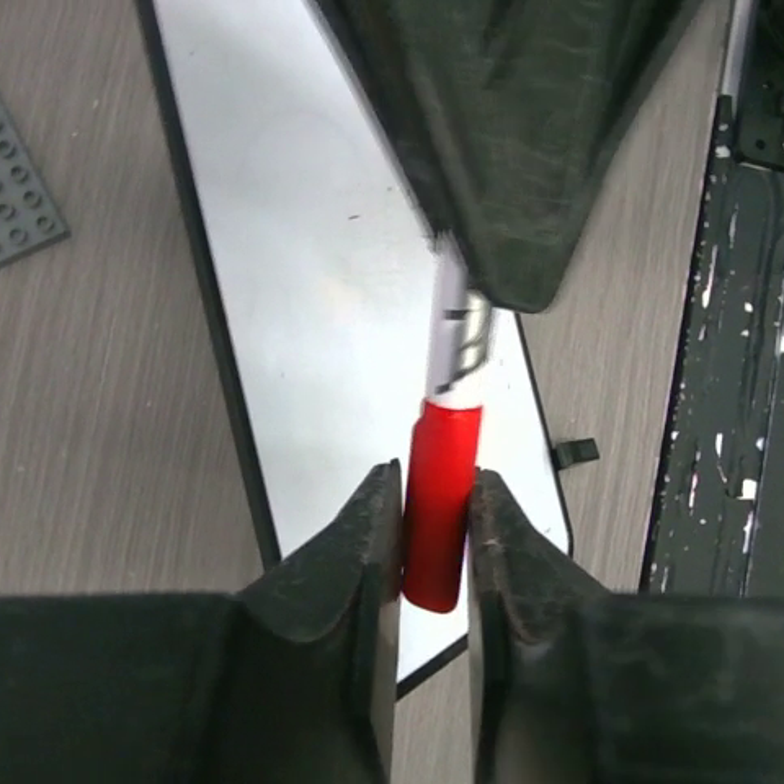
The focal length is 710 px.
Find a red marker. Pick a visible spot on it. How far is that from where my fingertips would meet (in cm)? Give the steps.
Where the fingertips would meet: at (430, 481), depth ≈ 14.9 cm
Red marker: at (459, 342), depth ≈ 11.6 cm
Forward = object depth - fingertip depth = 11.6 - 14.9 = -3.3 cm
Right of the fingertips ≈ 0.5 cm
Down from the fingertips ≈ -2.7 cm
Straight-line distance = √(forward² + right² + down²) = √((-3.3)² + 0.5² + (-2.7)²) = 4.3 cm
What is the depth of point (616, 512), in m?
0.430
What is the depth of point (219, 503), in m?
0.404
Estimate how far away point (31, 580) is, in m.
0.389
